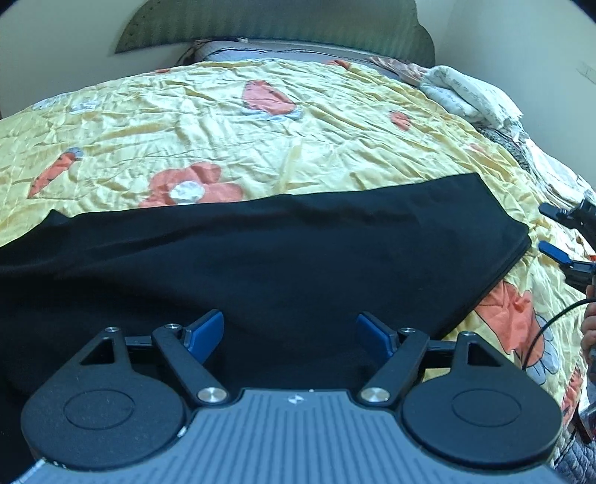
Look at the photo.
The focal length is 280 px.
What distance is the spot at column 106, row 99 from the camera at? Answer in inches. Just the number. 15.5
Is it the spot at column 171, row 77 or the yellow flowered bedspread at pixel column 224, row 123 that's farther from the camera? spot at column 171, row 77
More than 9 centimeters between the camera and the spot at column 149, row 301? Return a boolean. True
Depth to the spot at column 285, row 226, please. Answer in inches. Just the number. 9.3
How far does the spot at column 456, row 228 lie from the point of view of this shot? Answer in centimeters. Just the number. 27.6
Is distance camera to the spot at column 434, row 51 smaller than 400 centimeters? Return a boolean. True
